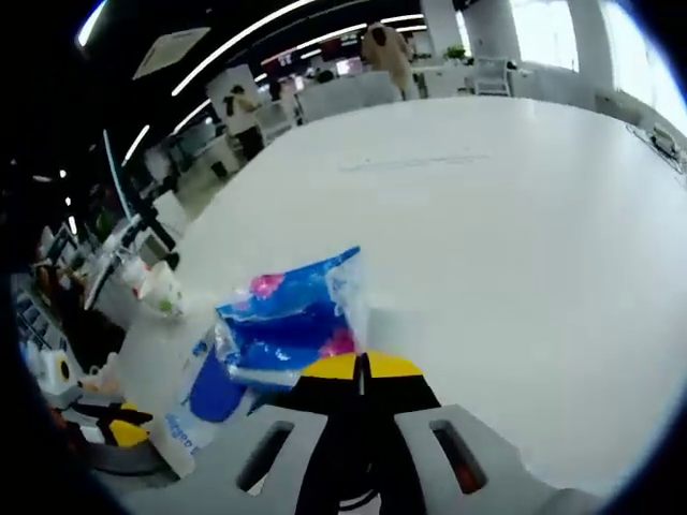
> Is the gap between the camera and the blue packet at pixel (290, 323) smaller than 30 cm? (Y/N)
Y
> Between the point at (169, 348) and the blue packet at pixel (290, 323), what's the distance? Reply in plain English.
Measured in 3D, the distance from the point at (169, 348) to the blue packet at pixel (290, 323) is 28.1 cm.
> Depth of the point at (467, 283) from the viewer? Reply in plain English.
The point at (467, 283) has a depth from the camera of 19.3 cm.
